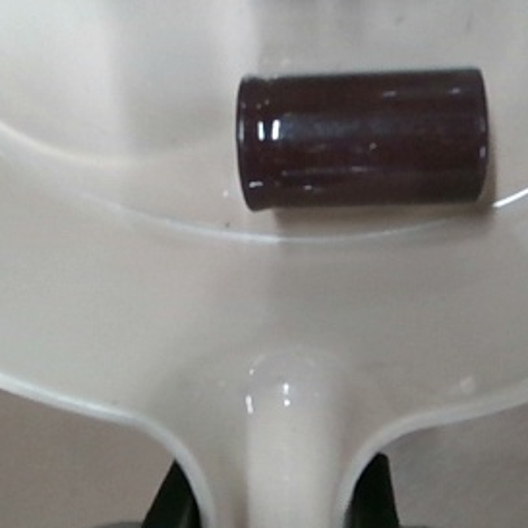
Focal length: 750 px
Based on the photo, the length of the dark cylinder at column 401, row 136 is estimated at 5.8 centimeters.
The distance between the lens and the dark cylinder at column 401, row 136 is 17.2 centimeters.
A grasp on the dark cylinder at column 401, row 136 requires a jaw opening of about 3.0 centimeters.
